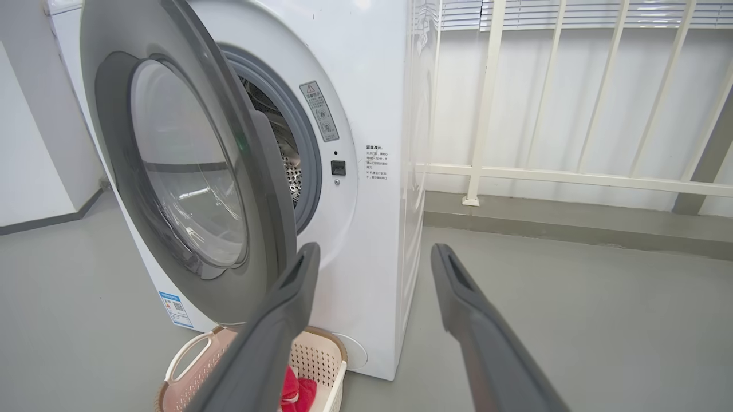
<question>Can you tell if pixel (127, 157) is closer to the camera than pixel (637, 284)? True or false?</question>
<answer>True.</answer>
<question>distance from camera to pixel (559, 151)? No need to be exact. Tell me briefly.</question>
<answer>113 cm or so.</answer>
<question>what is the distance from camera to pixel (570, 184) minus the distance to pixel (550, 64)
No need to be exact. Tell me briefly.</question>
<answer>Approximately 20 cm.</answer>
<question>Guess how far pixel (332, 309) is from the lens. No need to be exact. Tell me briefly.</question>
<answer>51 cm, roughly.</answer>
<question>Quick one: depth of pixel (103, 330)? No need to be exact. Tell me briefly.</question>
<answer>That's 73 cm.</answer>
